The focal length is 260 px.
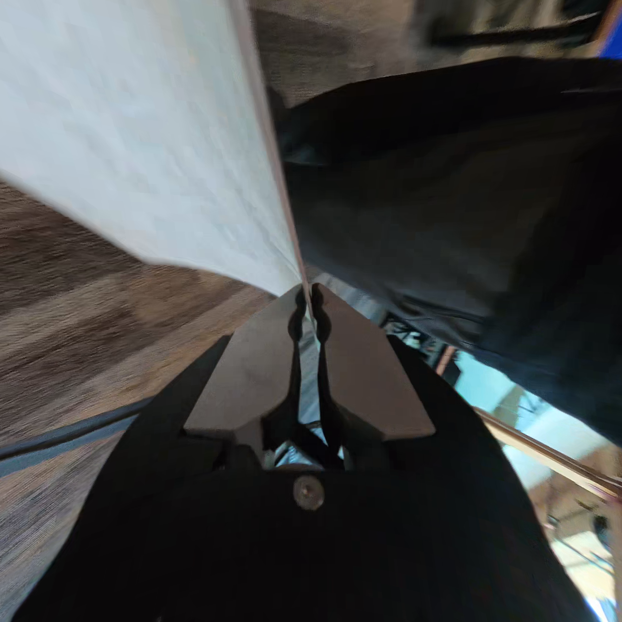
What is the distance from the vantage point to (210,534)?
4.5 cm

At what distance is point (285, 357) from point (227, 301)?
95.5 cm

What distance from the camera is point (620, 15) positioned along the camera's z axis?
1.007 meters

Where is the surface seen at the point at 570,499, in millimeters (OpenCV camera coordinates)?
(3843, 2784, 3863)

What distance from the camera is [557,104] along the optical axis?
0.237 metres

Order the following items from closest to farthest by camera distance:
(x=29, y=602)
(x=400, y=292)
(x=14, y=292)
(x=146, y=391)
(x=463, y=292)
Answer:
(x=29, y=602) → (x=463, y=292) → (x=400, y=292) → (x=14, y=292) → (x=146, y=391)

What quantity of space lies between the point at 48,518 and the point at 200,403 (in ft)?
3.856

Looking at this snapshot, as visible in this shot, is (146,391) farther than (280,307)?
Yes

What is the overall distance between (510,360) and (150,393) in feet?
3.258

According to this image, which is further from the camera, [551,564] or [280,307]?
[280,307]

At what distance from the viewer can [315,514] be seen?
47 millimetres

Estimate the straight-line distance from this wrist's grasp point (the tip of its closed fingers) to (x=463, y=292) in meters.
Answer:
0.206

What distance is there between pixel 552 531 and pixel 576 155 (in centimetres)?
603.9

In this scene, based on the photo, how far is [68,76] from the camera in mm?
139

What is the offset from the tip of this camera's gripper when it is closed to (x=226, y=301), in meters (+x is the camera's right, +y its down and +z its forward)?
(-0.318, -0.021, 0.837)

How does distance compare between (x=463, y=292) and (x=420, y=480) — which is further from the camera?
(x=463, y=292)

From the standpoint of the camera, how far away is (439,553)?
1.68 inches

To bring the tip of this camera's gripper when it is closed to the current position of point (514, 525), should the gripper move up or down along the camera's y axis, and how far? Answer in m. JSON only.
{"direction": "down", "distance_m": 0.055}

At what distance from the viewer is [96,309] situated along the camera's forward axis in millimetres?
653

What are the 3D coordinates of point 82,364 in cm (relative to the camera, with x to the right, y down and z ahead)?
(-59.3, 13.9, 67.7)

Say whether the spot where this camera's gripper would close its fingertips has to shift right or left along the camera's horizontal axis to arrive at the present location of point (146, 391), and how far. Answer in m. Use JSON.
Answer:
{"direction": "left", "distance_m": 0.545}

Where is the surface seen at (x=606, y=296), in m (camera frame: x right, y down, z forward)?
(0.227, -0.011, 0.200)

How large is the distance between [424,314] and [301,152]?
12.41 inches

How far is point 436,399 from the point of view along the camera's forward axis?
0.237ft

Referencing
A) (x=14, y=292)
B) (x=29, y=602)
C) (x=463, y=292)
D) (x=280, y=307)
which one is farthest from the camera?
(x=14, y=292)

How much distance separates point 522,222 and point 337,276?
25.8 centimetres

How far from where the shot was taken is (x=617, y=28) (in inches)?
40.73
